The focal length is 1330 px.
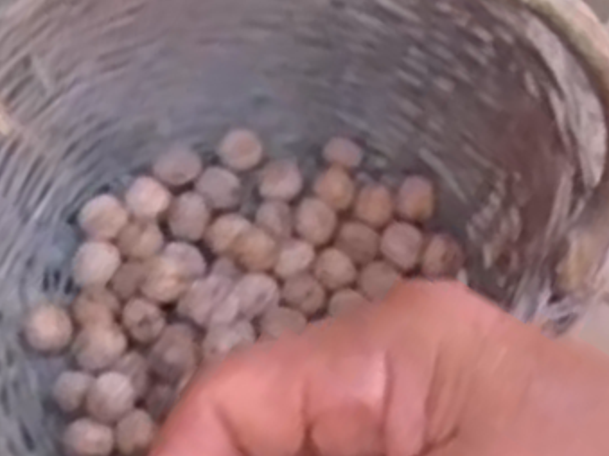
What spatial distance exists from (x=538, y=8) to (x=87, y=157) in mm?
435

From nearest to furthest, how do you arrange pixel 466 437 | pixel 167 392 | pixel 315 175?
pixel 466 437
pixel 167 392
pixel 315 175

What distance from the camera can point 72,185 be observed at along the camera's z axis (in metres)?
0.929

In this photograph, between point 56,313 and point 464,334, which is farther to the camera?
point 56,313

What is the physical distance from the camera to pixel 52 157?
2.996 ft

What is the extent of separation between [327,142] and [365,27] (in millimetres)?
86

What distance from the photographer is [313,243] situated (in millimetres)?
908

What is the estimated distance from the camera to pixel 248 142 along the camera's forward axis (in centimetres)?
93.2

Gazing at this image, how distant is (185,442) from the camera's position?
0.938ft

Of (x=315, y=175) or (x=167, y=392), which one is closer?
(x=167, y=392)

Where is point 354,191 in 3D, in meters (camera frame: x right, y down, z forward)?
(0.035, -0.025, 0.915)

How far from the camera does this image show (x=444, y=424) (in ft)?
0.889

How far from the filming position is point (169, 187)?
924 mm

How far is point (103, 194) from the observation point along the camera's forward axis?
92.3 centimetres

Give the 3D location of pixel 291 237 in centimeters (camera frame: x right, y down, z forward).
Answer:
(-0.8, 0.7, 90.1)

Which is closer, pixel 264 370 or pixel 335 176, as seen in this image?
pixel 264 370

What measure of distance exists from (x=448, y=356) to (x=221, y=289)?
0.594 meters

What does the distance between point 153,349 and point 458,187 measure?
0.239 m

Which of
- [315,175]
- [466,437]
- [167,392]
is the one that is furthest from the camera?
[315,175]

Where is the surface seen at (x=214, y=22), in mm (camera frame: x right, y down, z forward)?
(-62, -143, 942)

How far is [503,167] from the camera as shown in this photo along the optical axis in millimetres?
871

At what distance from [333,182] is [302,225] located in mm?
37

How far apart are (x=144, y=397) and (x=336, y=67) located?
0.277 m
